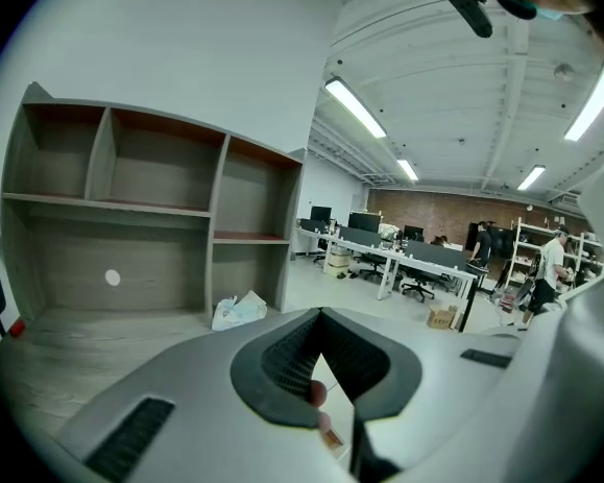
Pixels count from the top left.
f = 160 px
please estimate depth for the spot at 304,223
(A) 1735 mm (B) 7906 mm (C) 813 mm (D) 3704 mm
D
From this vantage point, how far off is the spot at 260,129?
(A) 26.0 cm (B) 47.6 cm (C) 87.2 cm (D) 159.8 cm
B
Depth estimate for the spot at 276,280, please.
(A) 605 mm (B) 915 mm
A
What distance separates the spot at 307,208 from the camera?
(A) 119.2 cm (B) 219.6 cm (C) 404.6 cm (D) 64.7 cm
C
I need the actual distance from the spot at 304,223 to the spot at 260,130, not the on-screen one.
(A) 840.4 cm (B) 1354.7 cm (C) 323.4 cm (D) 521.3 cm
C
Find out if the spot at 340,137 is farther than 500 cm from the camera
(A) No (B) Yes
A
